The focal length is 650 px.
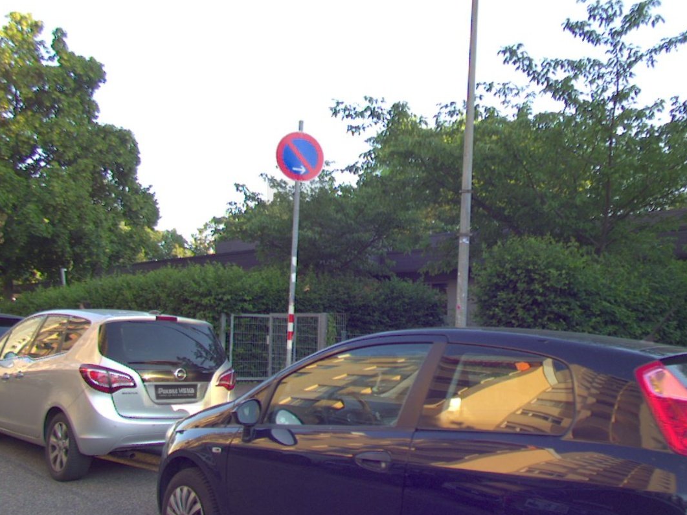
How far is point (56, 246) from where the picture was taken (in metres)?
23.4

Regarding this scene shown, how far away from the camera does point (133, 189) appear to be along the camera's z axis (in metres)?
30.9

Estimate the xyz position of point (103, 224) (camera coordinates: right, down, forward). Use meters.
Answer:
(-8.92, -1.14, 24.94)

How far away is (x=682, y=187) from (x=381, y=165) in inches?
223

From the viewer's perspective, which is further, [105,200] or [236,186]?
[105,200]

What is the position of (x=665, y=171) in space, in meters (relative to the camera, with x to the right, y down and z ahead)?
(4.93, -1.27, 9.68)

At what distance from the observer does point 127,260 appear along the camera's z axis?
88.3 ft

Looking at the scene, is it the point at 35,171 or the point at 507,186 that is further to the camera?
the point at 35,171

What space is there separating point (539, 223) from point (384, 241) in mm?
6478

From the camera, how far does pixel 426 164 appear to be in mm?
11703

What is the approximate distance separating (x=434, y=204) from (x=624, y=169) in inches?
192

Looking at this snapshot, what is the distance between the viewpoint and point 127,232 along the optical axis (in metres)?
28.0

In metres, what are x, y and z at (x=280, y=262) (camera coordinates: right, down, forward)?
(-1.74, 0.17, 18.30)

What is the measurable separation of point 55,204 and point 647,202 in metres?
18.9

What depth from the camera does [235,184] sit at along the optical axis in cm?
1781

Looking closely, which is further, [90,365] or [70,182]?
[70,182]

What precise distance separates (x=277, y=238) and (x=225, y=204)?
1494 mm

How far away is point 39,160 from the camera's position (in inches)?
1144

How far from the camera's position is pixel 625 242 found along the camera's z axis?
11.5 metres

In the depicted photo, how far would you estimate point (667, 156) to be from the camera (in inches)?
392

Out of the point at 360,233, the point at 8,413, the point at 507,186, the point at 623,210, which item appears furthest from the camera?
the point at 360,233

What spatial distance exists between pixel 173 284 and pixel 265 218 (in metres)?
2.73

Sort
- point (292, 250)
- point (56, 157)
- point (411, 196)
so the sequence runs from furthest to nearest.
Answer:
point (56, 157) → point (292, 250) → point (411, 196)
